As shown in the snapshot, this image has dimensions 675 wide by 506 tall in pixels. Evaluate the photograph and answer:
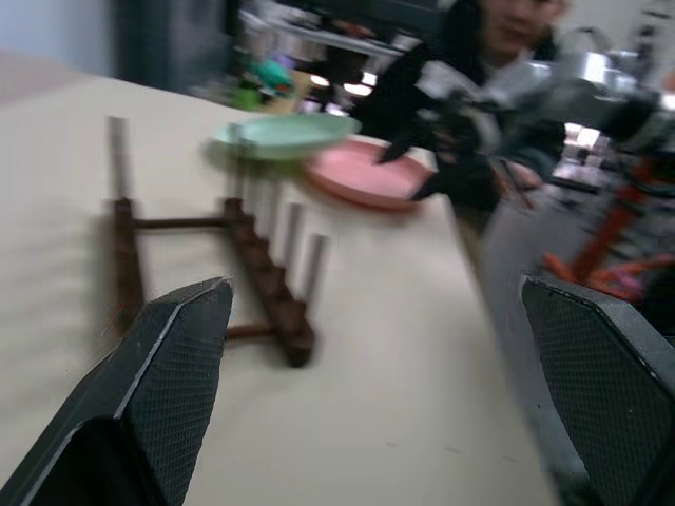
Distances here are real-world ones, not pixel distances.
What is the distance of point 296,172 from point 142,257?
267mm

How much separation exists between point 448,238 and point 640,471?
1.429ft

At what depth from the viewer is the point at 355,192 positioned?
502 mm

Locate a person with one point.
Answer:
[420,118]

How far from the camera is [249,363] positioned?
0.267 m

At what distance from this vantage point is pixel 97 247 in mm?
335

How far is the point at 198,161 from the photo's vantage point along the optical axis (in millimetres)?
515

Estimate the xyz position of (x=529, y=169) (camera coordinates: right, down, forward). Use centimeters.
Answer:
(48.2, -21.8, 103.6)

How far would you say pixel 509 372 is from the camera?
317mm

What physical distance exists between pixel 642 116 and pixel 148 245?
1.561 ft

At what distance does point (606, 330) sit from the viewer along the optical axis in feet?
0.230

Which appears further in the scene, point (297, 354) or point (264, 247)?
point (264, 247)

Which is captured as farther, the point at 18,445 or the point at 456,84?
the point at 456,84

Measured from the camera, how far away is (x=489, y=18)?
33.37 inches

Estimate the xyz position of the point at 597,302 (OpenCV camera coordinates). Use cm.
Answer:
(4.8, 0.9, 7.6)

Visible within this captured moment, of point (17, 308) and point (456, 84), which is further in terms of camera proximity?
point (456, 84)

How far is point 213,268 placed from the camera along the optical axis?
13.55 inches

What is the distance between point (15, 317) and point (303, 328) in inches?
7.19
